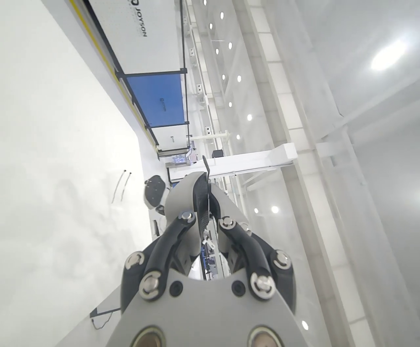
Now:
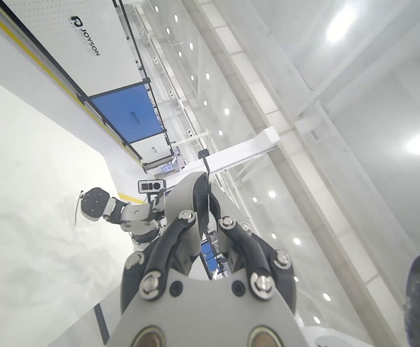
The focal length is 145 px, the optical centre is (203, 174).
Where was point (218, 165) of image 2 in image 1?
[228, 168]
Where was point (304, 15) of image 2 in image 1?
[355, 39]
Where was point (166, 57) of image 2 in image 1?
[203, 51]
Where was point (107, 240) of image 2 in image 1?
[130, 222]
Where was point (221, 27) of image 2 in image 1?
[265, 33]
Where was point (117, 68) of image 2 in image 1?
[159, 52]
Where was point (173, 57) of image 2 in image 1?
[210, 52]
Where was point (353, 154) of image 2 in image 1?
[370, 191]
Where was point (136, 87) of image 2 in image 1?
[171, 75]
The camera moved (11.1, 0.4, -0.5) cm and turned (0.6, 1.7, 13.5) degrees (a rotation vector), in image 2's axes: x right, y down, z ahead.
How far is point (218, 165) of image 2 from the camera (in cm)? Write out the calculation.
Same point in image 1: (228, 168)
Lens distortion: small
Corrected for the turn = (228, 168) rotated by (-0.6, -1.7, -13.5) degrees = (222, 164)
Shift in x = 222 - 218 = 4 px, too small to triangulate
Estimated depth ≈ 293.7 cm
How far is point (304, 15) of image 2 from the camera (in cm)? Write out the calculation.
Same point in image 1: (355, 39)
Lens distortion: small
Corrected for the turn = (355, 39) rotated by (-0.6, -1.7, -13.5) degrees = (311, 15)
Shift in x = 311 - 304 = 7 px, too small to triangulate
Estimated depth ≈ 212.8 cm
